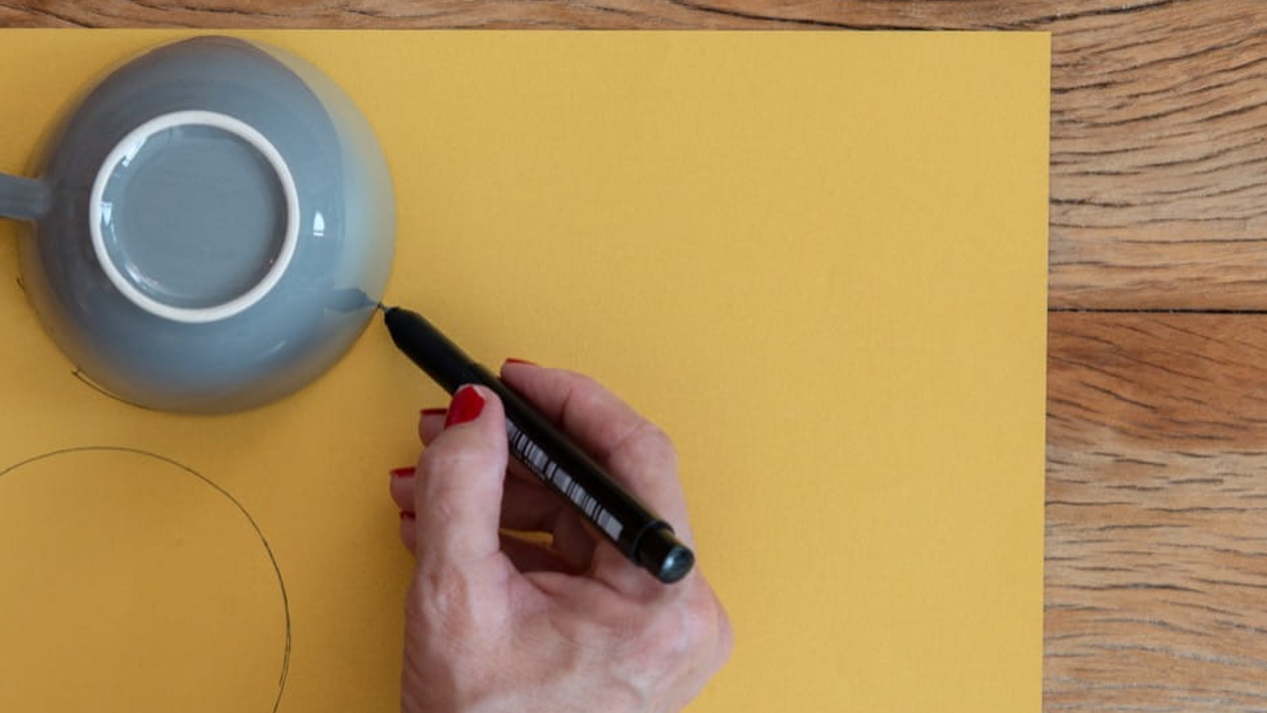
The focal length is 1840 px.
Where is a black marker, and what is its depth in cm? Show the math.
Position in the image: (549, 452)
Endpoints: (384, 309), (687, 573)
Size in pixels = sqrt((687 - 384)**2 + (573 - 309)**2) = 402 px
True size ~ 9.4 cm
Distance = focal length * true size / size in pixels = 1840 * 9.4 / 402 = 43.0 cm
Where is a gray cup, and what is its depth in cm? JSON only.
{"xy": [200, 225], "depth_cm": 44.1}
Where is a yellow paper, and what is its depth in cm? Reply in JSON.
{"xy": [537, 245], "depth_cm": 48.3}
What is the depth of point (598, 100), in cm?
48.2
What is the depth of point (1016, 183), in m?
0.48
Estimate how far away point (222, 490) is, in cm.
48.2
